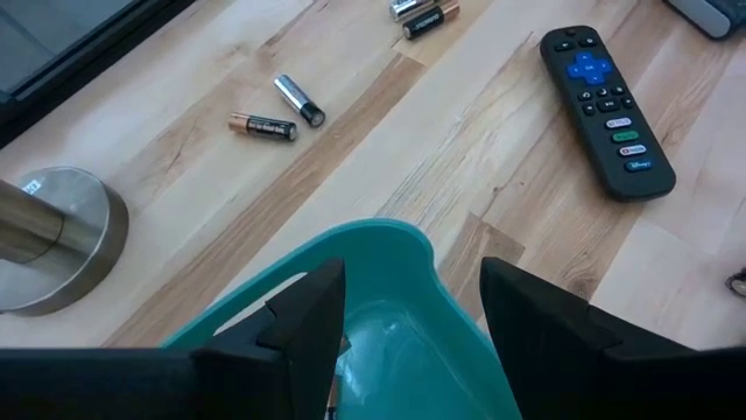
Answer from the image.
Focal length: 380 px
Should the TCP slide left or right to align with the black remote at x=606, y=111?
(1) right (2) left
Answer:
1
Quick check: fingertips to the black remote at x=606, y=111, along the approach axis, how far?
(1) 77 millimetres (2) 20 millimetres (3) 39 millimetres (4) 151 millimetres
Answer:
4
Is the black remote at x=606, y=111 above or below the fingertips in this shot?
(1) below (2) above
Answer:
2
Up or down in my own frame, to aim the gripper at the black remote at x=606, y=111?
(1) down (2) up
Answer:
2
